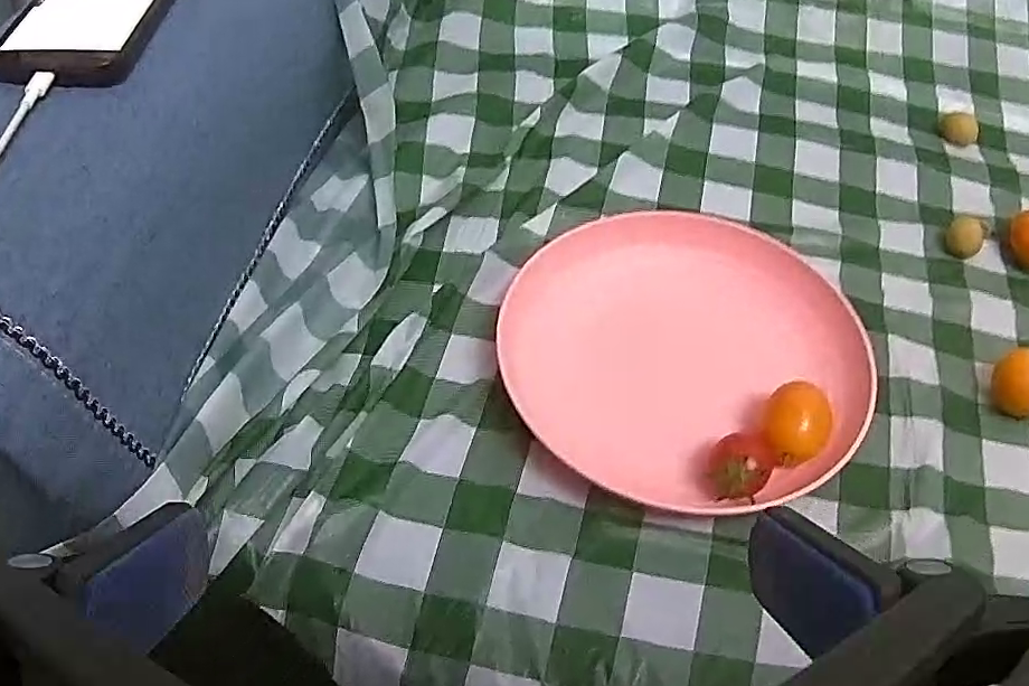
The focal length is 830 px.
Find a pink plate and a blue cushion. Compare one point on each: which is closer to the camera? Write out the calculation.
Pink plate: pixel (651, 334), depth ~ 44.2 cm
Blue cushion: pixel (98, 263), depth ~ 31.4 cm
Comparison: 31.4 < 44.2
Closer to the camera: blue cushion
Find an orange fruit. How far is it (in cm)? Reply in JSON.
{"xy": [1023, 384], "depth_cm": 38.6}
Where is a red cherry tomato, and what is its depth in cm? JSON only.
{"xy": [738, 470], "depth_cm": 35.6}
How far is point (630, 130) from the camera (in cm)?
57.0
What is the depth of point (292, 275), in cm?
44.7
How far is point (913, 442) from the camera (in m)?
0.390
